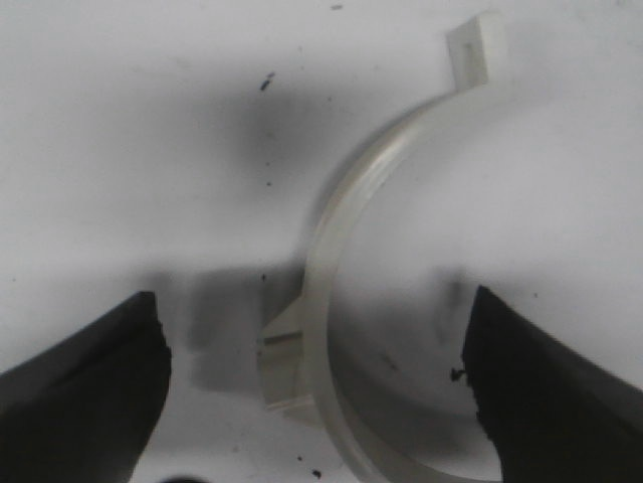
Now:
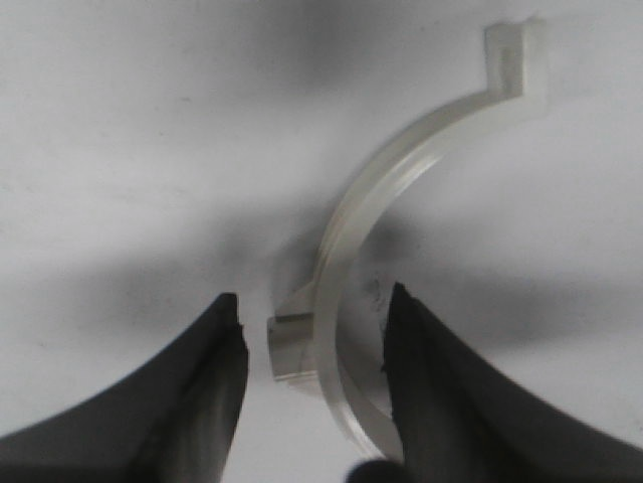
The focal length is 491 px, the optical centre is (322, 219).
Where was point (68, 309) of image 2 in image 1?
out of view
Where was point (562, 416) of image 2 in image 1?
on the gripper
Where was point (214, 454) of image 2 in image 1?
on the gripper
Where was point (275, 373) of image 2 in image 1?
moved
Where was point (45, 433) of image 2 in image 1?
on the gripper
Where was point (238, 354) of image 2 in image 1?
on the gripper
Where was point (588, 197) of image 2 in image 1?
out of view
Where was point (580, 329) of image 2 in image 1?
out of view
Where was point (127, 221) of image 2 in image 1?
out of view
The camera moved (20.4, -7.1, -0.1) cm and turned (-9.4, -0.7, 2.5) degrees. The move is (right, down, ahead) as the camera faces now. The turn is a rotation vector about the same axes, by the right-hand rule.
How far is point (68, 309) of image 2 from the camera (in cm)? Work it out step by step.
In image 1: out of view, so can't triangulate
Estimated depth ≈ 13.7 cm
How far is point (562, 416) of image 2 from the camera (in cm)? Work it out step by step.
In image 1: it moves with the camera, so can't triangulate
Estimated depth ≈ 7.5 cm
